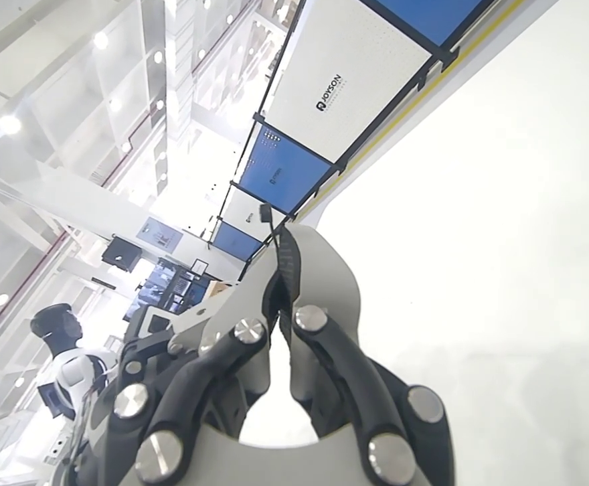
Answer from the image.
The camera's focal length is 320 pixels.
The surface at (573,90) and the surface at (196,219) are 7.27m apart.
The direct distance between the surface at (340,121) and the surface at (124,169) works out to 6.06m.
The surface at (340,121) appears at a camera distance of 2.89m.
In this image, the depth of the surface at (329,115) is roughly 2.86m.
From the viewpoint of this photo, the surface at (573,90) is 0.23m away.
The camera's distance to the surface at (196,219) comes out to 7.06m.
